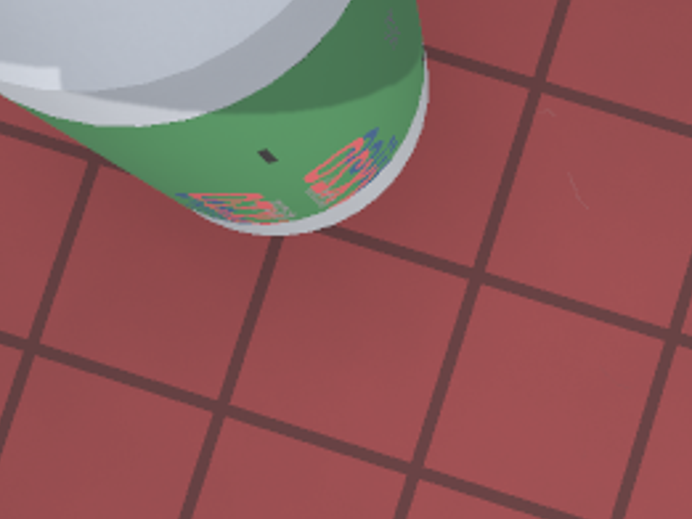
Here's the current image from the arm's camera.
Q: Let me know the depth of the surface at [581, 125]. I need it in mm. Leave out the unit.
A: 211
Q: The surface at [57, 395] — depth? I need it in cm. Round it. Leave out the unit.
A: 22
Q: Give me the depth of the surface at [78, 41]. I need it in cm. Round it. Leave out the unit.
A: 11
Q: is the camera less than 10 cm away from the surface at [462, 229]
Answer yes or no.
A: no
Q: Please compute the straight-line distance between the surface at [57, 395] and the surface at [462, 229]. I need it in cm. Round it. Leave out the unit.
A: 9
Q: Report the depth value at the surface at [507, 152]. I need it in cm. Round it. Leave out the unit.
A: 21
